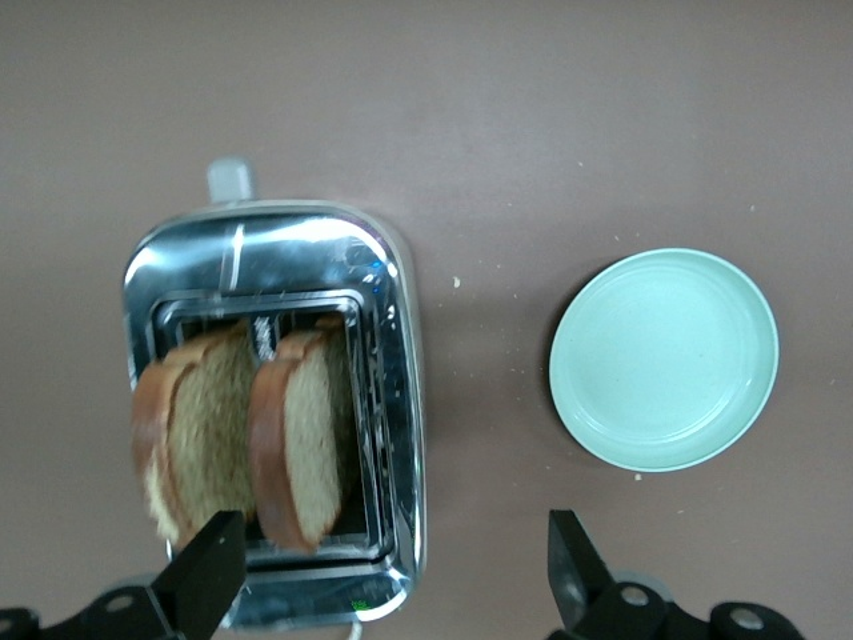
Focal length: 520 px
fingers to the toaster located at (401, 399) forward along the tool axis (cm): 11.8
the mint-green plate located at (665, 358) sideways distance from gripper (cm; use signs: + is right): +22.0
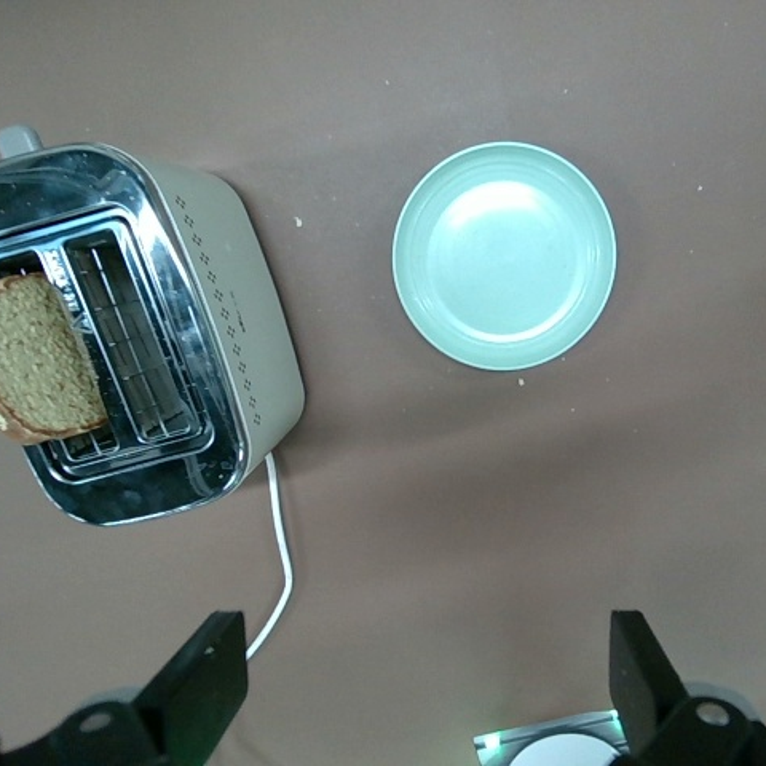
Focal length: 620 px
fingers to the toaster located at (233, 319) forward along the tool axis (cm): 29.1
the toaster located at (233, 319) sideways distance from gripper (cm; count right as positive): -16.1
